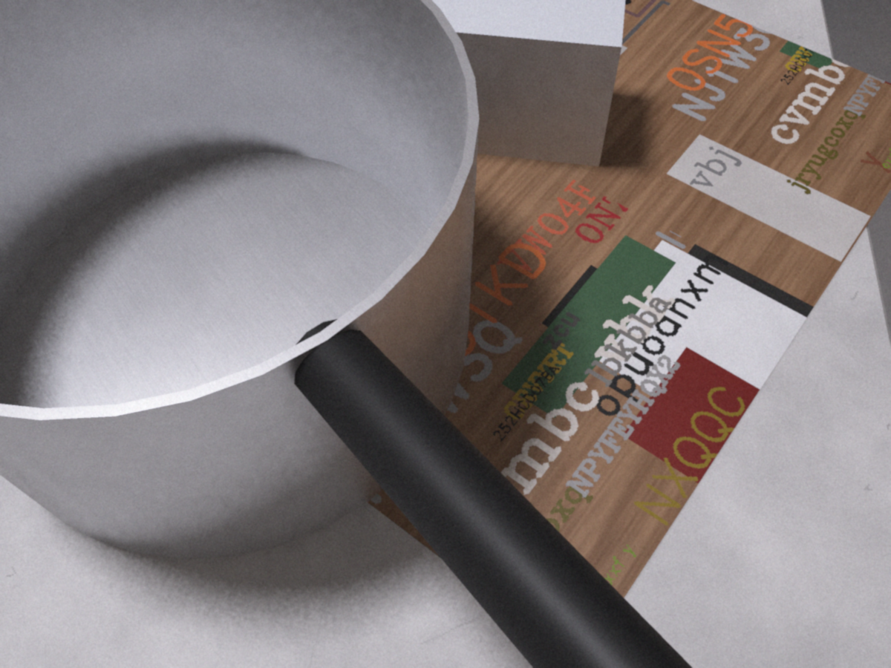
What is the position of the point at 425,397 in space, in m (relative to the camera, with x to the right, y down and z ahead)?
(-0.005, 0.015, 0.195)

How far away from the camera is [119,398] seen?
0.322 metres

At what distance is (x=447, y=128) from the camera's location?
0.295 meters

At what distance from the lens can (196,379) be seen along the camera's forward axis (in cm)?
32.6

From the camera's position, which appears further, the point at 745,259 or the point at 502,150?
the point at 502,150

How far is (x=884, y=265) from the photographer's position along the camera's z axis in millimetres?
1245

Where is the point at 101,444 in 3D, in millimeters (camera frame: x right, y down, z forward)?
(-85, 27, 207)

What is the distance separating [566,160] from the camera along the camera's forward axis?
0.387 meters

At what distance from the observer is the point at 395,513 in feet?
0.983

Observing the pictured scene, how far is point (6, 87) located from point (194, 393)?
19.0 centimetres

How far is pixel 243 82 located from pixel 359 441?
224mm

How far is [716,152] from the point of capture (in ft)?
1.279

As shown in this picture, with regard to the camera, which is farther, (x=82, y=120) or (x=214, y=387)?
(x=82, y=120)

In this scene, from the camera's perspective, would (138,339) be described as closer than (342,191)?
Yes

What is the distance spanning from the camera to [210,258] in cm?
35.8

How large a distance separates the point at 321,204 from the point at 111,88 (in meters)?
0.097

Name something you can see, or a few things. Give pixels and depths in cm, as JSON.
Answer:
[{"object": "block", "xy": [541, 73], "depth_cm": 34.8}]

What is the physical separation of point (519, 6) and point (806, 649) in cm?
26.4
